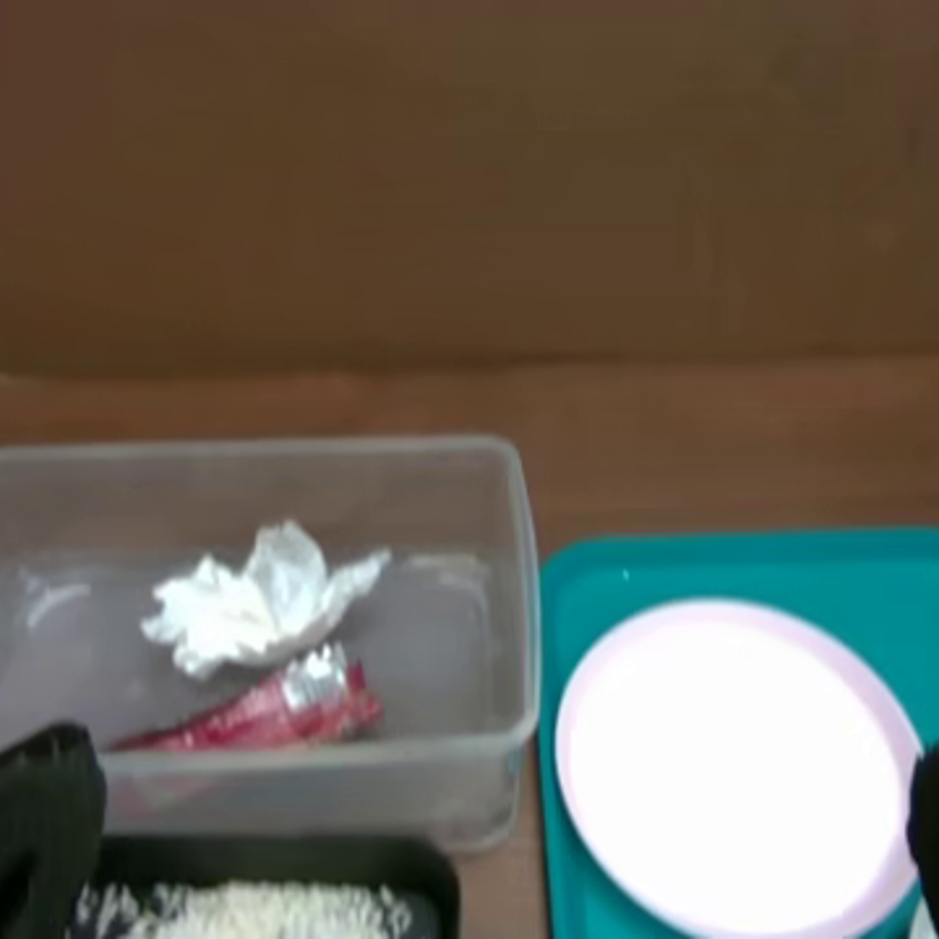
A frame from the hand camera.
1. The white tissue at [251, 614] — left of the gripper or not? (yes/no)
Yes.
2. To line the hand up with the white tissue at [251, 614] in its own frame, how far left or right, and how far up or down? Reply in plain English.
To line the gripper up with the white tissue at [251, 614] in its own frame, it should move 140 millimetres to the left and 197 millimetres down.
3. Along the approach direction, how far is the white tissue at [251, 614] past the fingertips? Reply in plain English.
For the fingertips to be even with the white tissue at [251, 614], the arm must advance 304 millimetres.
